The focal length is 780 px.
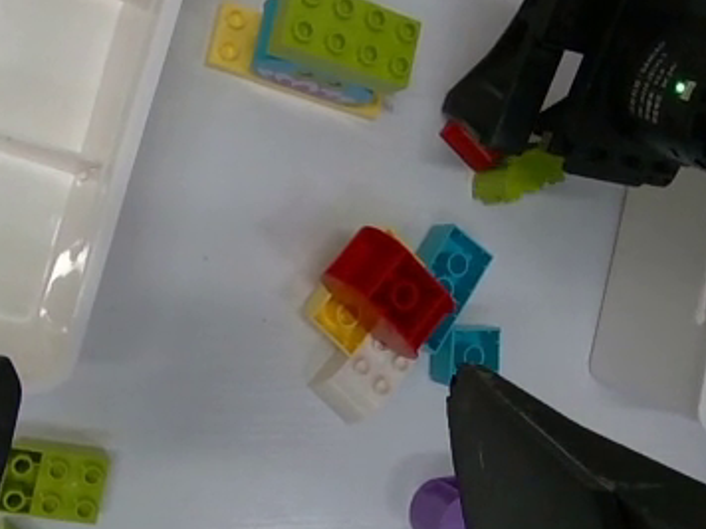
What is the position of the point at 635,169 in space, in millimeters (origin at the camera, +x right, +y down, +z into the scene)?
(130, -44, 383)

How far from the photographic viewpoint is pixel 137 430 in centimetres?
37.4

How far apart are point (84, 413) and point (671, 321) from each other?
31.5 cm

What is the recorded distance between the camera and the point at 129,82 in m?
0.299

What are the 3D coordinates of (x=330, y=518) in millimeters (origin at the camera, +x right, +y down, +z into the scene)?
(-13, 139, 423)

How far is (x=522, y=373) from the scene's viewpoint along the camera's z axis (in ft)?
1.561

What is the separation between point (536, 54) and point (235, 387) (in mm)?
213

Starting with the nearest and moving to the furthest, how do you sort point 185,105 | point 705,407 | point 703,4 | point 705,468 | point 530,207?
point 703,4 → point 185,105 → point 705,407 → point 530,207 → point 705,468

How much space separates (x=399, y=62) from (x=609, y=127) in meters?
0.097

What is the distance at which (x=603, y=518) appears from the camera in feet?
0.273

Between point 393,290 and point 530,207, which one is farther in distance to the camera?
point 530,207

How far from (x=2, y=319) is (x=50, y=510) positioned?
0.091 meters

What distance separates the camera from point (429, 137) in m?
0.444

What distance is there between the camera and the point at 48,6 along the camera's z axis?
34.8 centimetres

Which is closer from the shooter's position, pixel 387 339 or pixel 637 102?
pixel 637 102

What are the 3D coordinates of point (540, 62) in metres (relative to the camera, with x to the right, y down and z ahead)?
(0.081, -0.089, 0.358)

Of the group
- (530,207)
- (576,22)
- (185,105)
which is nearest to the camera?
(576,22)

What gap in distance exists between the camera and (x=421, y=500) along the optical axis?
439mm

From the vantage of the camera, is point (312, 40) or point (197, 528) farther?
point (197, 528)

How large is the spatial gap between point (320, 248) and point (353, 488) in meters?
0.134

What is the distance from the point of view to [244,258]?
39.8cm

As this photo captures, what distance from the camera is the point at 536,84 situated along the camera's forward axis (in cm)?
36.3

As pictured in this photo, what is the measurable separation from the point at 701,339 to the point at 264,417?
0.753ft
